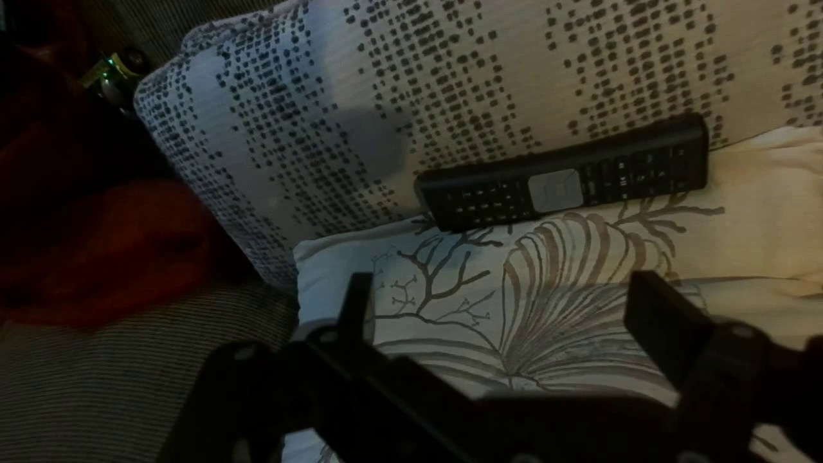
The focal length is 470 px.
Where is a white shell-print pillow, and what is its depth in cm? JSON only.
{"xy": [437, 271], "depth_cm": 36.5}
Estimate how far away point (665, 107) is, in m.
0.305
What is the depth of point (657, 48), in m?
0.284
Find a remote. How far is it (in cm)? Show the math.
Pixel: (566, 175)
Opposite edges: (429, 209), (707, 148)
Apparent size = √((707 − 429)² + (209 − 148)²) = 285 px
Real size ≈ 19.5 cm
Depth = focal length × real size / apparent size = 470 × 19.5 / 285 = 32.2 cm
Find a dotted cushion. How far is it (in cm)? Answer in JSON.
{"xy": [437, 83], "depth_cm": 32.0}
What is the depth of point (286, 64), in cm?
34.3
